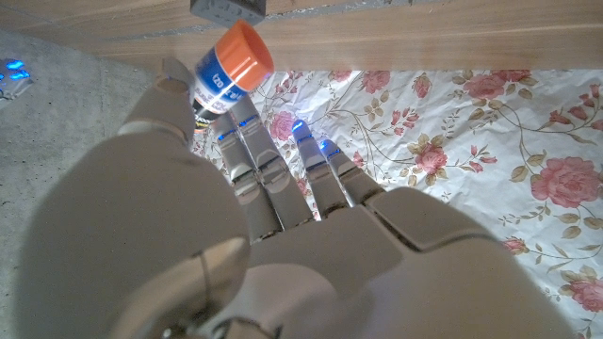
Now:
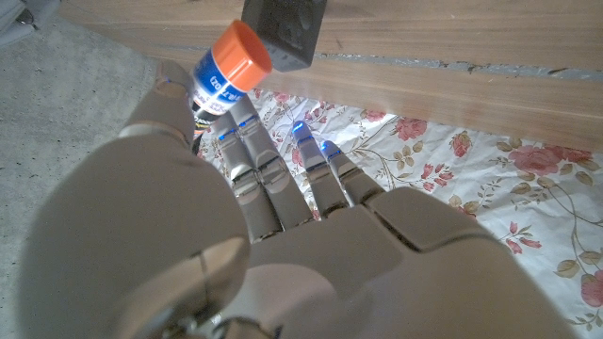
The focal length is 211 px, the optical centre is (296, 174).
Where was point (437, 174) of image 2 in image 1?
[405, 118]
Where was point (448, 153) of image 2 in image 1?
[411, 96]
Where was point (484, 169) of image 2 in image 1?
[444, 104]
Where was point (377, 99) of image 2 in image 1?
[340, 56]
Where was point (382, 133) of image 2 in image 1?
[351, 90]
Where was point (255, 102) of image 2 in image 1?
hidden
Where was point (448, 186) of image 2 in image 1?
[416, 127]
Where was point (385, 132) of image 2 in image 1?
[354, 89]
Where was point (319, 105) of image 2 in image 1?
[288, 76]
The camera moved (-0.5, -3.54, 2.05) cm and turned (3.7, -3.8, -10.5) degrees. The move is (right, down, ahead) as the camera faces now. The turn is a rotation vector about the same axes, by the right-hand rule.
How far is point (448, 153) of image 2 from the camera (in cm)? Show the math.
In image 1: (411, 96)
Lens distortion: small, but non-square pixels can throw off triangulation
Depth by eye ≈ 42.9 cm
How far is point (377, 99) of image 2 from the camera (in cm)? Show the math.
In image 1: (340, 56)
Lens distortion: small, but non-square pixels can throw off triangulation
Depth by eye ≈ 41.4 cm
